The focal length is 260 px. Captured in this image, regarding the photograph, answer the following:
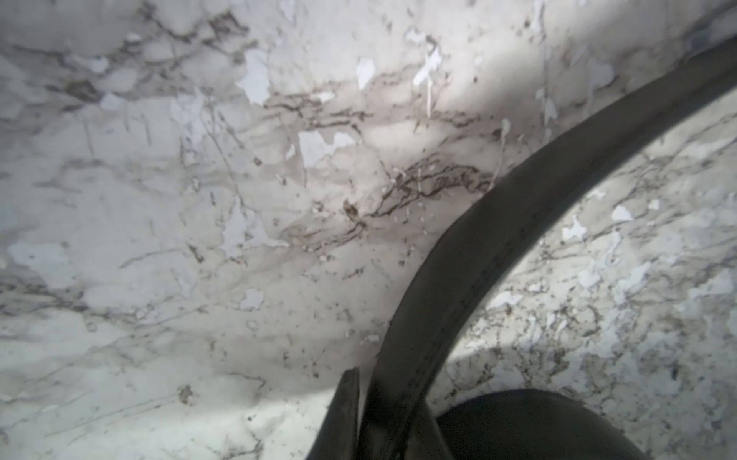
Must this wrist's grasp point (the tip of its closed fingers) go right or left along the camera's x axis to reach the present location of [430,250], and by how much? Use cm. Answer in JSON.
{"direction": "right", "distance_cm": 2.1}

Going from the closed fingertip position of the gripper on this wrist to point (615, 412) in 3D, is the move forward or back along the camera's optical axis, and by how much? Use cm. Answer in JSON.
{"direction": "forward", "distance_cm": 2.9}

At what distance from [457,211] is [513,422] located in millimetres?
84

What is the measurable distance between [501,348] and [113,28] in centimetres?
15.9

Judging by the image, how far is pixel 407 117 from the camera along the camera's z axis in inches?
3.21

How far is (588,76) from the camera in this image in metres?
0.086

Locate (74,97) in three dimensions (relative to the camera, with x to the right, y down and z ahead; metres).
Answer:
(-0.080, -0.035, 0.070)

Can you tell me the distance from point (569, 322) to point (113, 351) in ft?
0.564

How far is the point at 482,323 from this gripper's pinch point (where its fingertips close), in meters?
0.048

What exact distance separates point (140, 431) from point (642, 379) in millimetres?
216

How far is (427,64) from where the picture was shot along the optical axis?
7.9cm

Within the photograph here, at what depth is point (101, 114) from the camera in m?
0.071

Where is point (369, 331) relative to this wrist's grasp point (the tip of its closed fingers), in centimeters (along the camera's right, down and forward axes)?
(-0.1, -1.6, 0.2)

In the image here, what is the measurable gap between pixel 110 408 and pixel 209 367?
0.037 meters

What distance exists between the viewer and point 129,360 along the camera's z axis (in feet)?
0.289

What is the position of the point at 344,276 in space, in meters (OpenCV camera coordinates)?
(-0.010, 0.014, 0.091)

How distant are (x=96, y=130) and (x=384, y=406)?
0.352 ft

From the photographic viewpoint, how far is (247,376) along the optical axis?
3.75 inches

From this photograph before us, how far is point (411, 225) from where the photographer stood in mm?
90

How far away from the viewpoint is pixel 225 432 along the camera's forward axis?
0.326 feet

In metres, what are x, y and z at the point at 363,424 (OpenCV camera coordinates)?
(-0.003, 0.053, 0.076)

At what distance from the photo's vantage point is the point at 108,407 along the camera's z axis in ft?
0.298
